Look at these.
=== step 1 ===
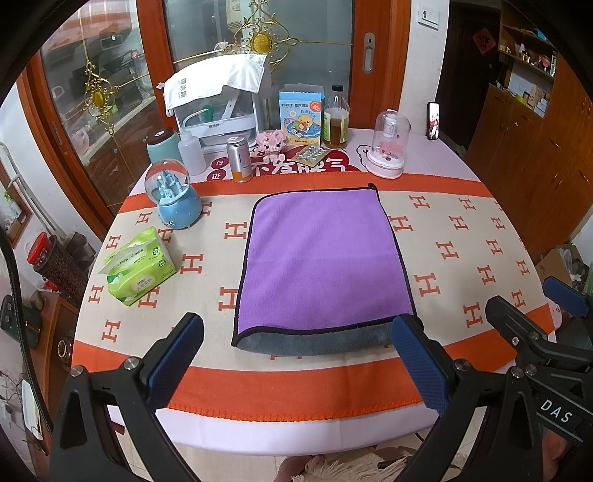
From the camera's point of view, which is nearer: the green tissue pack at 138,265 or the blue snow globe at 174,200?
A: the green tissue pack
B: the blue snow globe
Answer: A
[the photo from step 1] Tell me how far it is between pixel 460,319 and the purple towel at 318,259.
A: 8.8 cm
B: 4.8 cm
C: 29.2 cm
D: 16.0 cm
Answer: C
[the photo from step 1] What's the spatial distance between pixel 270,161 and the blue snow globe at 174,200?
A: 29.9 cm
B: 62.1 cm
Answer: A
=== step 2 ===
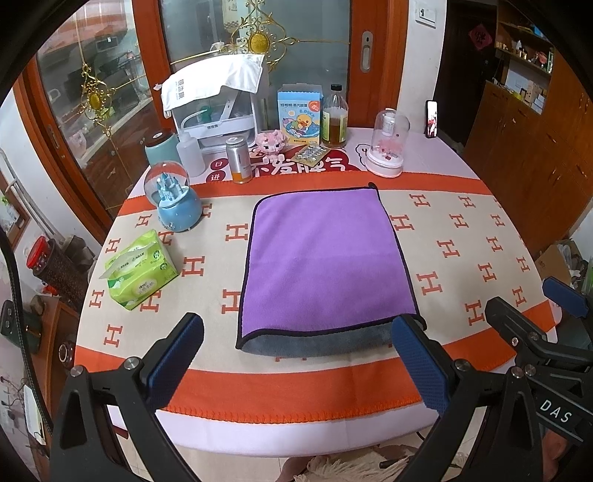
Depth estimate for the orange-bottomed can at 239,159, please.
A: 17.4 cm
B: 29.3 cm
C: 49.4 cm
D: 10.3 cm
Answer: C
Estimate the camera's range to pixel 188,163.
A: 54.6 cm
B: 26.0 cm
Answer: A
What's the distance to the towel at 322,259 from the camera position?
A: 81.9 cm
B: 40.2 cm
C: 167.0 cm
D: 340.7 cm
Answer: B
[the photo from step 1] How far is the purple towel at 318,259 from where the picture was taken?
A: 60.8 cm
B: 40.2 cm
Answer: B
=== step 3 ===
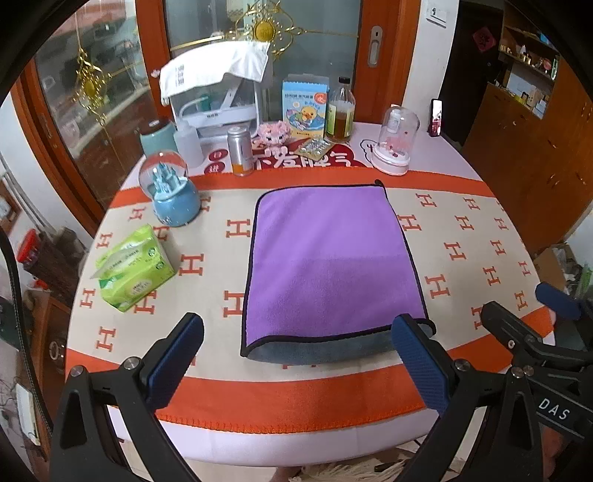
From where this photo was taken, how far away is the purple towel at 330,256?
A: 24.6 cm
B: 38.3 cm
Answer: B
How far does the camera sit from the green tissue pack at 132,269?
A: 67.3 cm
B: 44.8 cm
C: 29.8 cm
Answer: C
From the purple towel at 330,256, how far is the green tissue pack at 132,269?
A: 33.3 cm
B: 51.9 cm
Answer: A
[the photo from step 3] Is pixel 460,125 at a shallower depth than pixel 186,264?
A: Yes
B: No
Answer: B
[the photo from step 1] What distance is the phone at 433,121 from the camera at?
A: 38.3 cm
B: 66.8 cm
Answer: B
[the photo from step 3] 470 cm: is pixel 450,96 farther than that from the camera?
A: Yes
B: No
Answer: B
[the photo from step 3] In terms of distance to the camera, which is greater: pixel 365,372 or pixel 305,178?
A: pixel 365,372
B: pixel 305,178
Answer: B
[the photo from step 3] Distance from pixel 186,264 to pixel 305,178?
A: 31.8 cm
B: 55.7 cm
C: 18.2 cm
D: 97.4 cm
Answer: A
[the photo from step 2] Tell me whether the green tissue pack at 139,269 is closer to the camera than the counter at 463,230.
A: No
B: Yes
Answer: B
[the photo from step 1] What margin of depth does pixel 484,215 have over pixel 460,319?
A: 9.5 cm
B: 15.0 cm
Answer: B
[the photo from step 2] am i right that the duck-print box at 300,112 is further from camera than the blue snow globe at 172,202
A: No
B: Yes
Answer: B
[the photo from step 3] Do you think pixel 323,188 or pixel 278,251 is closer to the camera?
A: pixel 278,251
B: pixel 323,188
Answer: A
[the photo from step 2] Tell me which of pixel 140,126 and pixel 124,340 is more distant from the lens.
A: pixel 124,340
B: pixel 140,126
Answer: B
